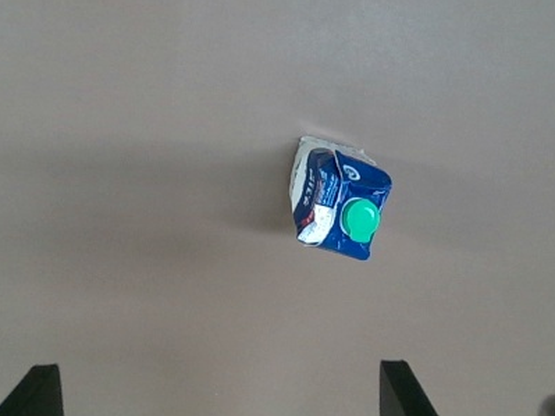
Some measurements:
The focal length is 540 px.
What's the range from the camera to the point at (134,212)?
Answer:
~648 mm.
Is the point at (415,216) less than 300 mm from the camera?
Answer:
No.
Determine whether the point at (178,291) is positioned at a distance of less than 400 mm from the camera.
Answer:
No.
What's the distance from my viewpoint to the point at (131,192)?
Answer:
~643 mm.
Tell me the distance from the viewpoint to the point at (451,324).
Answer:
~689 mm.
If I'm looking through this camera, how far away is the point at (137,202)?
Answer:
~645 mm.
